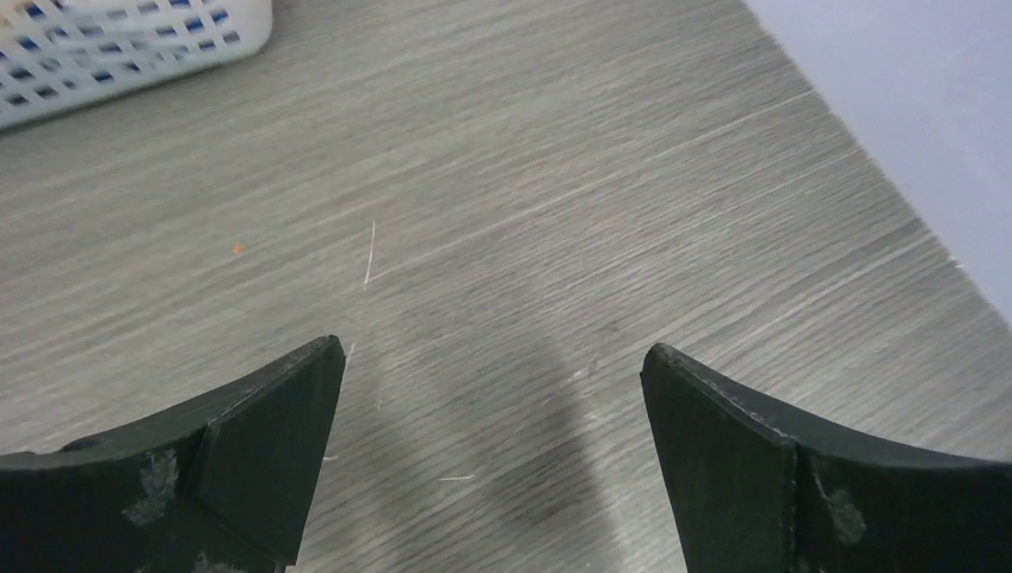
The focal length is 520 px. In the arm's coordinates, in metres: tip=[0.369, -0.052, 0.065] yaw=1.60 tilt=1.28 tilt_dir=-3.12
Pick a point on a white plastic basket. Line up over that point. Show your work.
White plastic basket: at (86, 48)
Where the gripper would land: (484, 394)
Offset right in the picture ≈ -0.153 m
Offset up in the picture ≈ 0.117 m
Picture right, in the arm's axes = (cos(yaw), sin(yaw)) = (cos(1.60), sin(1.60)) = (-0.029, 1.000)
Picture up, in the arm's axes = (-sin(yaw), cos(yaw)) = (-1.000, -0.029)
Move = offset right × picture right + offset up × picture up = -0.153 × (-0.029, 1.000) + 0.117 × (-1.000, -0.029) = (-0.113, -0.156) m
New position = tip + move = (0.369, -0.052) + (-0.113, -0.156) = (0.256, -0.208) m
Length of the move = √((-0.113)² + (-0.156)²) = 0.193 m
Lined up already (within 0.02 m)? 0.193 ≥ 0.02, so no
